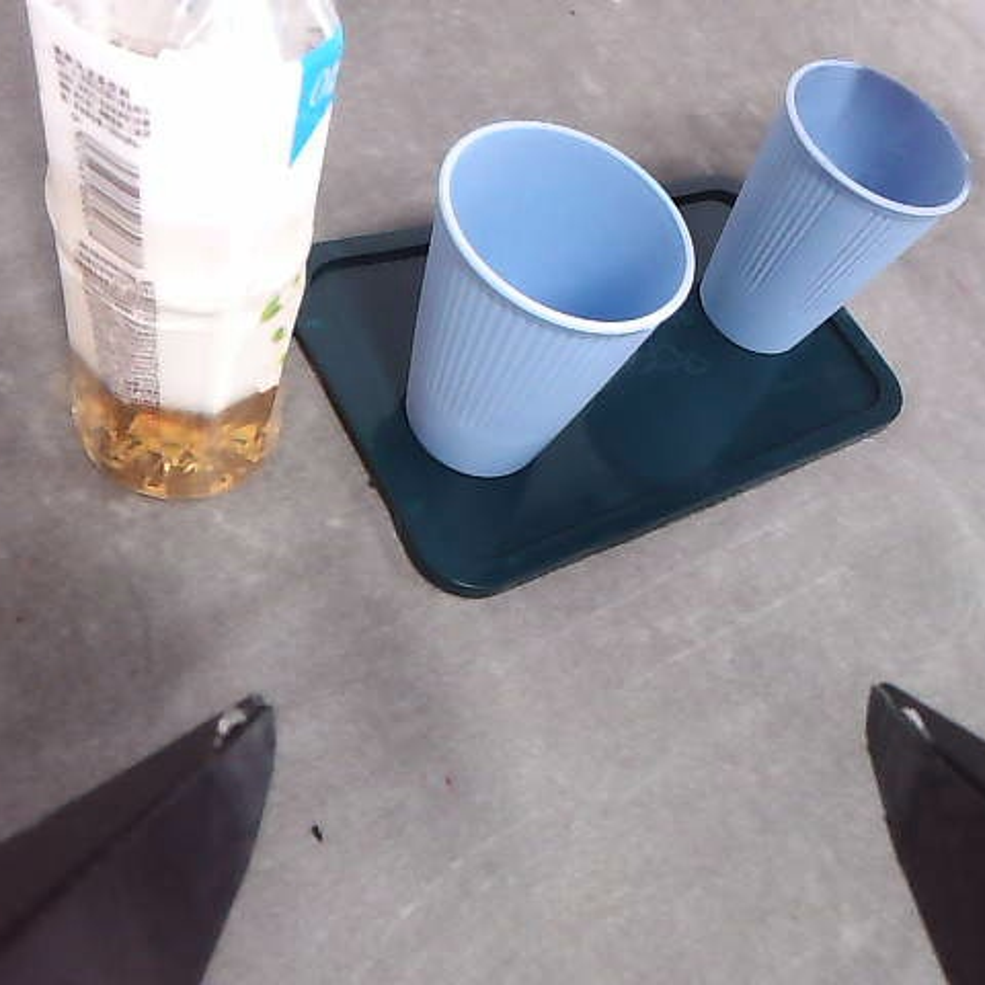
[request] Scanning this image left to right, as in English, would you reach the bottle near (185, 107) before or after the centre? Answer in JSON.
[reply] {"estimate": "before"}
[request] Gust hitting the tray near (702, 419) on its centre-facing side: would it move right or left in the photo? Answer in JSON.
[reply] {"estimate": "right"}
